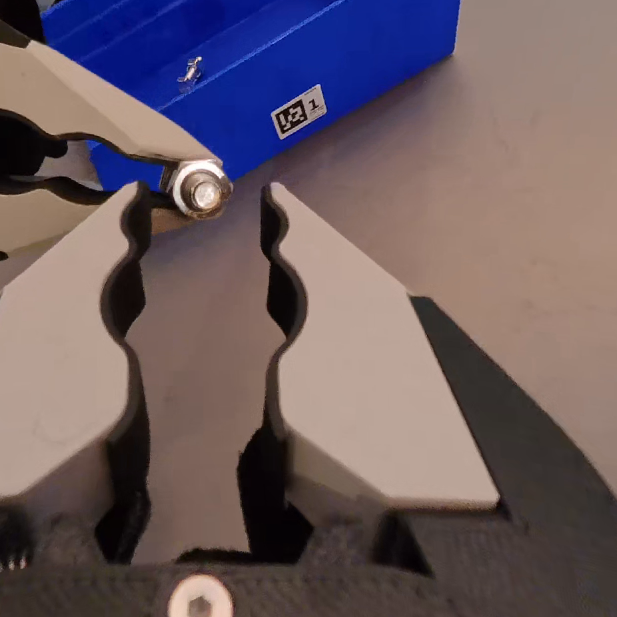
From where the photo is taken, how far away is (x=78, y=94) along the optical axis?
0.135 m

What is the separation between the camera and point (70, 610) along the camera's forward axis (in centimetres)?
5.0

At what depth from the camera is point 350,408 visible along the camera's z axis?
0.079m

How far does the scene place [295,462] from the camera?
0.075 metres

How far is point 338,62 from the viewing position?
1.178 feet

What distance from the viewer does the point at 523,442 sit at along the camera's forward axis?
0.259ft

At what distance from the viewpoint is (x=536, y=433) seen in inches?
3.18

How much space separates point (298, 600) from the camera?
5.5 centimetres

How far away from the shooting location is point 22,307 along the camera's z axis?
0.084 meters
